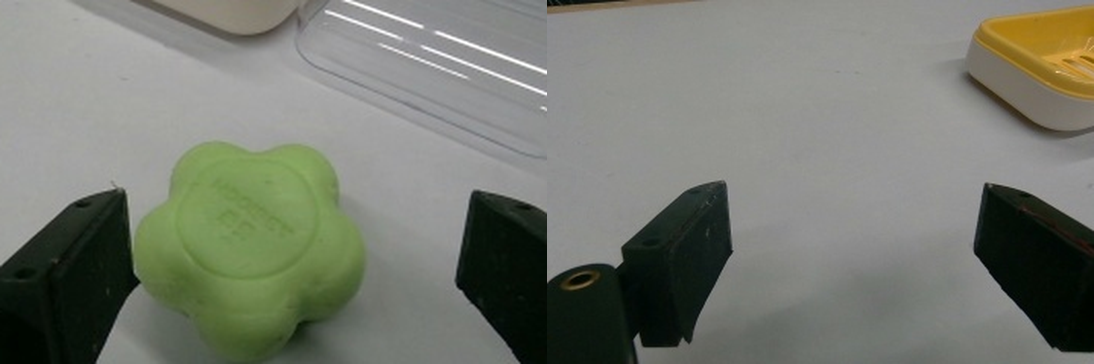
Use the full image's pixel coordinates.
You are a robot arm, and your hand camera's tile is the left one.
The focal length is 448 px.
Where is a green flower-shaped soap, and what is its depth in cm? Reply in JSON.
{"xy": [251, 248], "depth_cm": 11.5}
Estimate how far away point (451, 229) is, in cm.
15.7
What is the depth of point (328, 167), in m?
0.137
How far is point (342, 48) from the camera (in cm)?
20.6
